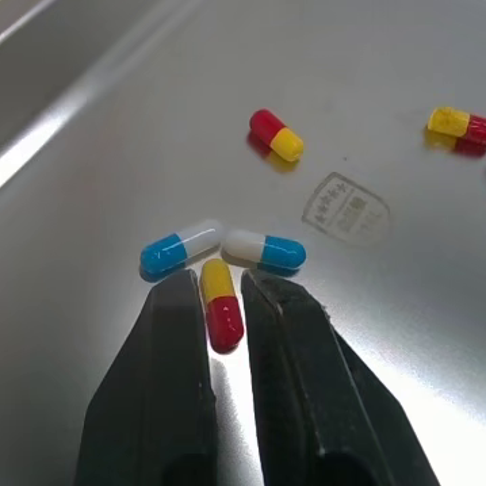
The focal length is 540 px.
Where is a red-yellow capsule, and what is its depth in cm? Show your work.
Position in the image: (225, 328)
Edges: (211, 259), (230, 350)
Size in pixels = √((230 − 211)² + (350 − 259)²) = 93 px
Actual size ≈ 2.3 cm
Depth = focal length × actual size ÷ size in pixels = 540 × 2.3 ÷ 93 = 13.4 cm
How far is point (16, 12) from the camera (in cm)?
16.3
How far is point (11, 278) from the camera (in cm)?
13.2
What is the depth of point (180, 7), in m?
0.183
